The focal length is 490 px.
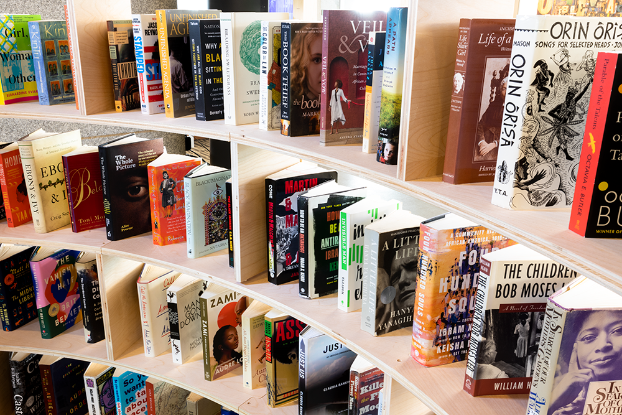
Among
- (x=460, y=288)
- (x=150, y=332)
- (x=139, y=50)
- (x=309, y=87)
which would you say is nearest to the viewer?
(x=460, y=288)

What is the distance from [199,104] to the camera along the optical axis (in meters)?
1.28

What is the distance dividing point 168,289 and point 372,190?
1023mm

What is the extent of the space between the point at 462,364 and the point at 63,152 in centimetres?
128

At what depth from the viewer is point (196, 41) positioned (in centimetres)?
122

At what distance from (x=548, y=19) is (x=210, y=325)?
3.75 ft

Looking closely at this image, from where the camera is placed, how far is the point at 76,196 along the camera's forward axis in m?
1.47

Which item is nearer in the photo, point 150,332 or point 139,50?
point 139,50

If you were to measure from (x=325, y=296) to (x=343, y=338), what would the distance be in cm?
18

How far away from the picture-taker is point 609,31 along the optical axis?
675mm

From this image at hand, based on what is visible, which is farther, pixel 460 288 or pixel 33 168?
pixel 33 168

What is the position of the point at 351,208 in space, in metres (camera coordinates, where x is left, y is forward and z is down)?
(-0.09, 1.09, 0.00)

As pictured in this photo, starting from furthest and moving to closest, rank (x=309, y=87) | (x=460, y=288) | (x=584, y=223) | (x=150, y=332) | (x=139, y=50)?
(x=150, y=332) → (x=139, y=50) → (x=309, y=87) → (x=460, y=288) → (x=584, y=223)

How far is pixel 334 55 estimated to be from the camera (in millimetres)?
999

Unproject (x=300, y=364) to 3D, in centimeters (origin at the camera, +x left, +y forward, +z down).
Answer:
(3, 126, 40)

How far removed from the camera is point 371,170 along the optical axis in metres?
0.91

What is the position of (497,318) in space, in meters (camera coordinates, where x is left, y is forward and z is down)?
(-0.31, 0.82, 0.18)

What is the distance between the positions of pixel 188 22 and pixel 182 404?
4.31 feet

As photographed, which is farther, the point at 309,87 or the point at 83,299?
the point at 83,299

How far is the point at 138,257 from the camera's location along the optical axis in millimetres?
1396

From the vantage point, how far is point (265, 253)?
4.37 ft

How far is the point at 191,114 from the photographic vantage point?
1.37 metres

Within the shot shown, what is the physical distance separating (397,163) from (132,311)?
111 cm
